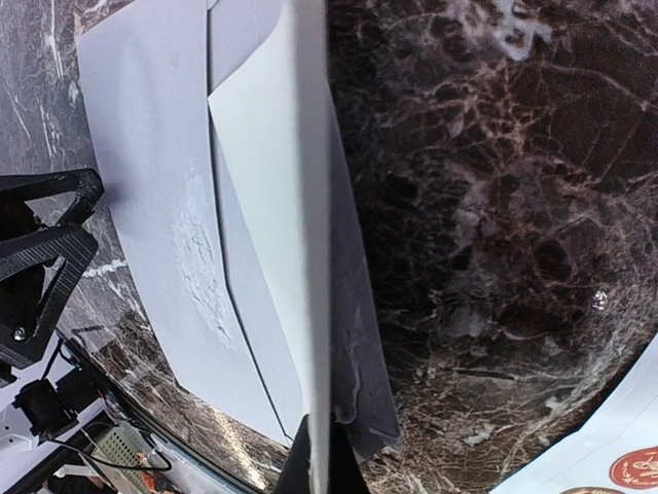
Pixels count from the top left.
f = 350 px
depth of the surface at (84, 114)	14.1 cm
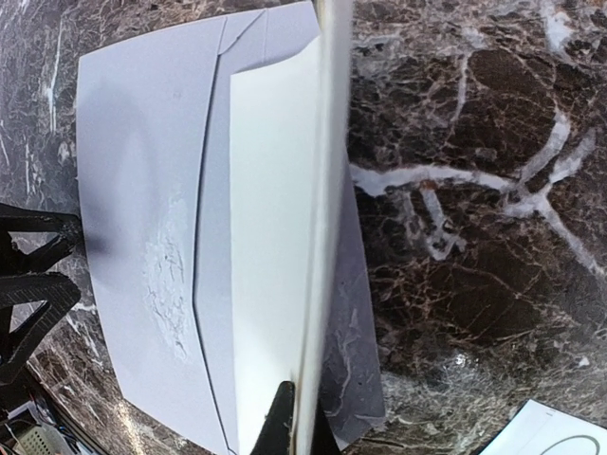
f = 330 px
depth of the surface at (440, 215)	8.2 cm
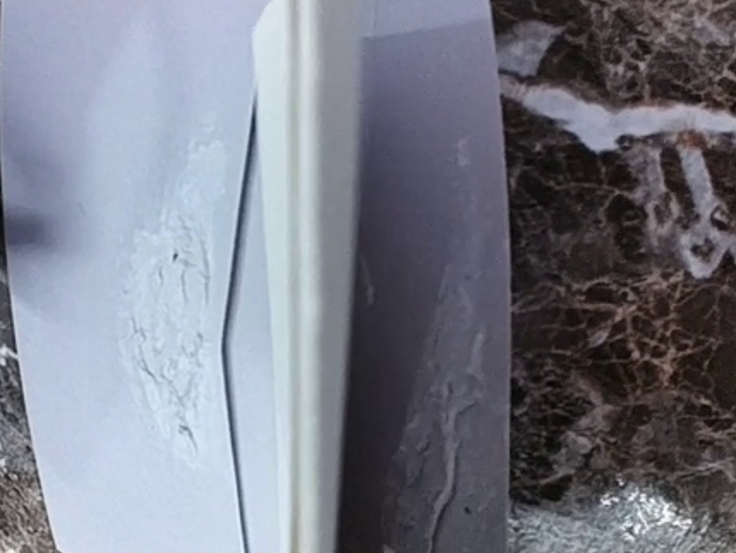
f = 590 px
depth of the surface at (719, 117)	7.8 cm
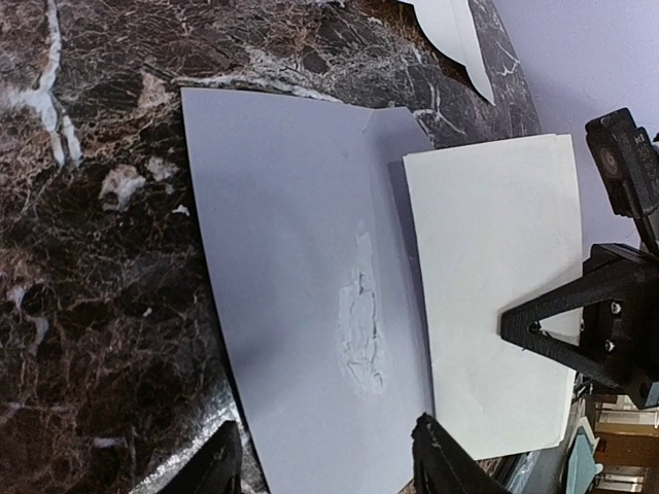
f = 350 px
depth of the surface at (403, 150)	19.9 cm
